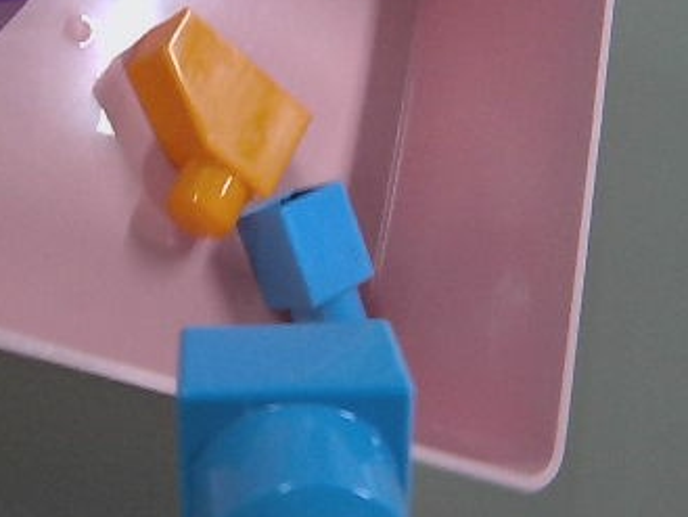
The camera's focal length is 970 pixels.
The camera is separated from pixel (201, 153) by thirty-four centimetres.
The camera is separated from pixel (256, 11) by thirty-nine centimetres.
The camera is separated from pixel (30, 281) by thirty-two centimetres.
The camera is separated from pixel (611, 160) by fifty-one centimetres.
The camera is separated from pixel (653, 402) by fifty-one centimetres.
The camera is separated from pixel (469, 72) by forty-one centimetres.
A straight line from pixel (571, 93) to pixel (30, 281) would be twenty centimetres long.
